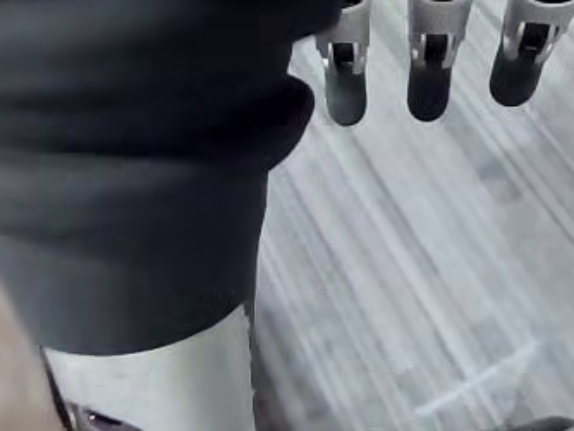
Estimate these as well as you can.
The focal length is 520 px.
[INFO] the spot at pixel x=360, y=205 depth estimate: 64.0 centimeters.
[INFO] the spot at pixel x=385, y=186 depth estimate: 63.3 centimeters.
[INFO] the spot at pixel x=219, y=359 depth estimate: 7.4 centimeters.
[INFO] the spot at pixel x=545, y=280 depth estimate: 52.6 centimeters.
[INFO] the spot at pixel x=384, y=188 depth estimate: 63.4 centimeters.
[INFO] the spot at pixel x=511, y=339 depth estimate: 52.6 centimeters.
